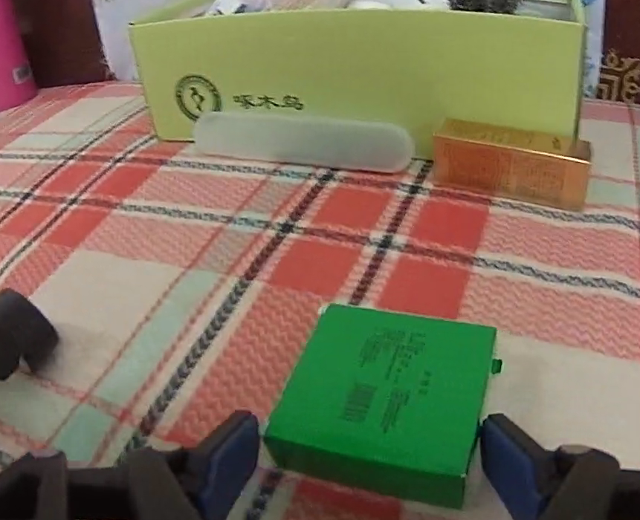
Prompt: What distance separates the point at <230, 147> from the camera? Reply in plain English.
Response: That's 33.9 centimetres.

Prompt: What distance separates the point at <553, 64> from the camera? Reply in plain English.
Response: That's 24.5 centimetres.

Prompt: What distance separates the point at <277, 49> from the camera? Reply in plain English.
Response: That's 30.1 centimetres.

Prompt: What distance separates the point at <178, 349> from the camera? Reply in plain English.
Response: That's 21.2 centimetres.

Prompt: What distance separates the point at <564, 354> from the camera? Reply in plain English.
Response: That's 19.0 centimetres.

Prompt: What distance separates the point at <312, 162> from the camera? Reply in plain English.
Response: That's 31.8 centimetres.

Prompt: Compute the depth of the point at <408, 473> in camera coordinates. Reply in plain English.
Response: Maybe 12.6 centimetres.

